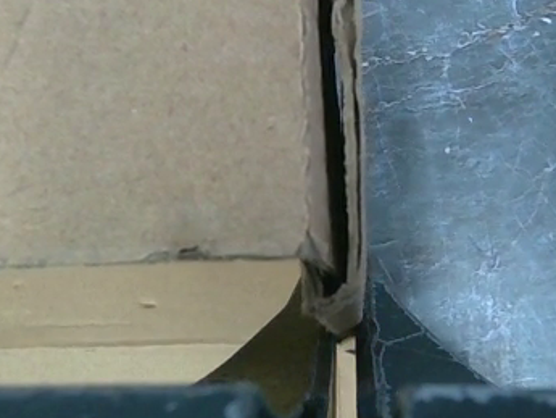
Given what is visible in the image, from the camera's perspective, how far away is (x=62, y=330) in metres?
0.257

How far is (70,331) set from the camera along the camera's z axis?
10.10 inches

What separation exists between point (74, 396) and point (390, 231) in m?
0.229

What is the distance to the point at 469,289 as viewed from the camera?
251mm

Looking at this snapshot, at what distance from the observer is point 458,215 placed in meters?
0.252

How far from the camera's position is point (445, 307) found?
25.3 cm

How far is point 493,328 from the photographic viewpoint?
0.816 ft

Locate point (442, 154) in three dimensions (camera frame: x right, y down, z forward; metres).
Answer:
(0.068, -0.023, 0.253)

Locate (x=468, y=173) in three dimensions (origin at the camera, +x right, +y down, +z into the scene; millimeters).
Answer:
(78, -15, 251)

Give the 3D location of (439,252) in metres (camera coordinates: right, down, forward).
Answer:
(0.066, 0.018, 0.254)

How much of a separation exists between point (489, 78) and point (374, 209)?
7.1 cm

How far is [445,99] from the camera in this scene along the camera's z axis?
0.253 m

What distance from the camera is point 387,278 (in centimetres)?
25.8

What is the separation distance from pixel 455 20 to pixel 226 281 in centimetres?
14.0

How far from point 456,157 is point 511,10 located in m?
0.065

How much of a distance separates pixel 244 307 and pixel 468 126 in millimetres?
115

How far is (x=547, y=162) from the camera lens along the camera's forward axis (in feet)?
0.801
